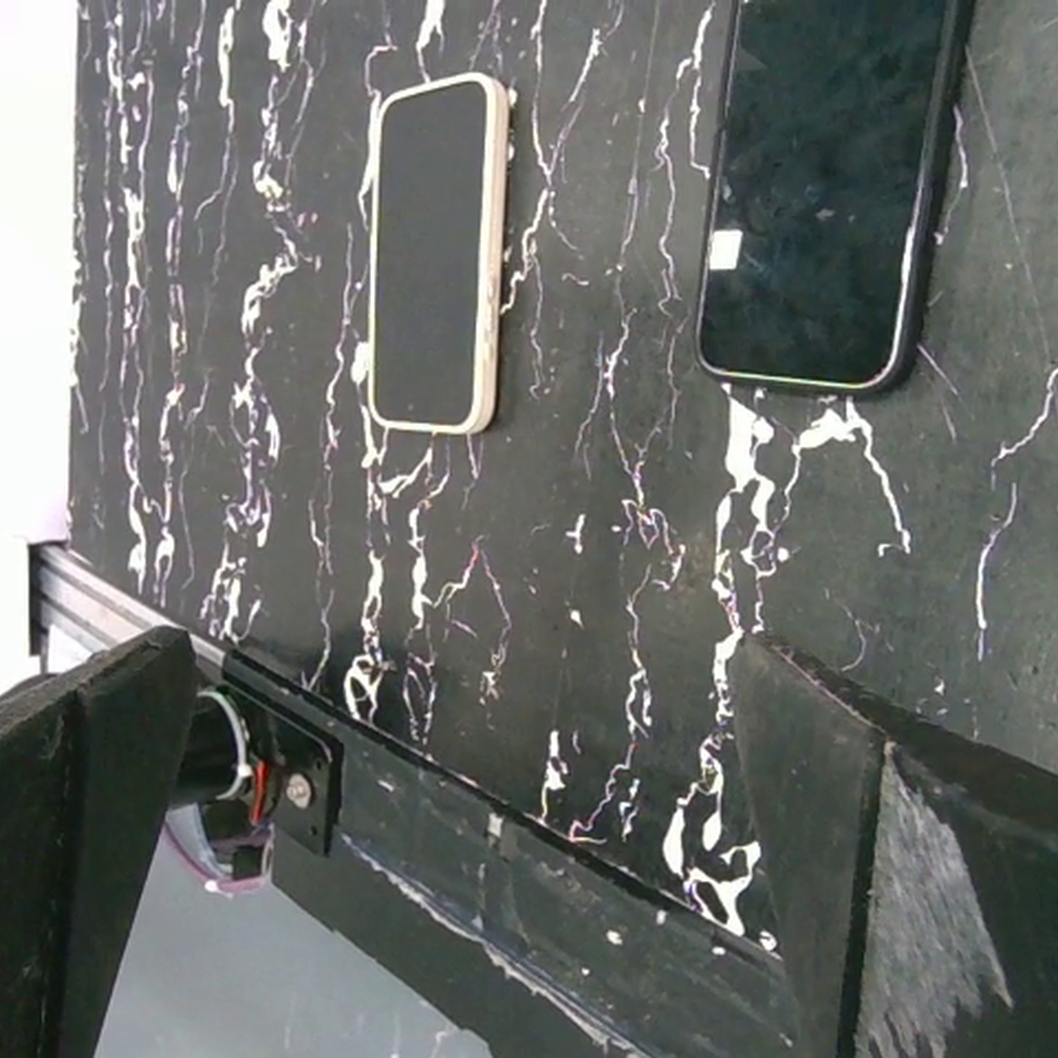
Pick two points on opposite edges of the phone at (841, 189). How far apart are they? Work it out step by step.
True span ≈ 7.5 cm
Edges: (712, 171), (937, 203)
Span in pixels = sqrt((937 - 712)^2 + (203 - 171)^2) = 227 px
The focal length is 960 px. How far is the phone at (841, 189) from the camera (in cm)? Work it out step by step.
Distance from the camera = focal length * true span / span in pixels = 960 * 7.5 / 227 = 31.7 cm
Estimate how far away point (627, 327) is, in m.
0.369
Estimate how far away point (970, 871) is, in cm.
7.5
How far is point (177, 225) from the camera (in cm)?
59.6
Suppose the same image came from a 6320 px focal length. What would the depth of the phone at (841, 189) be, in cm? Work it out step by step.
Distance from the camera = focal length * true span / span in pixels = 6320 * 7.5 / 227 = 208.8 cm
